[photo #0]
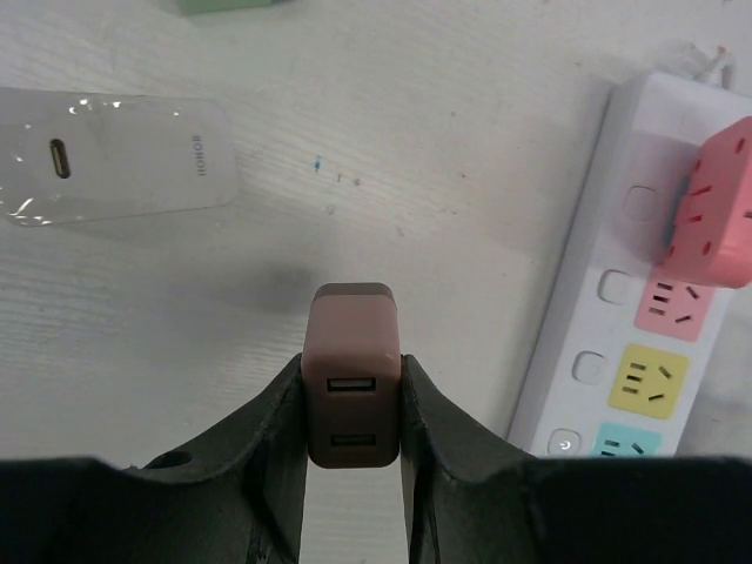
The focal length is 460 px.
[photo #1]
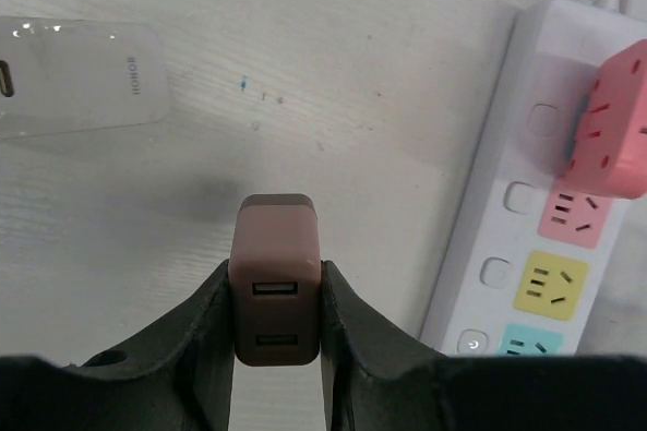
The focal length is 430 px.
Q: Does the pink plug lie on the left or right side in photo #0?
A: right
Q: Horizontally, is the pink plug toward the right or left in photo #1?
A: right
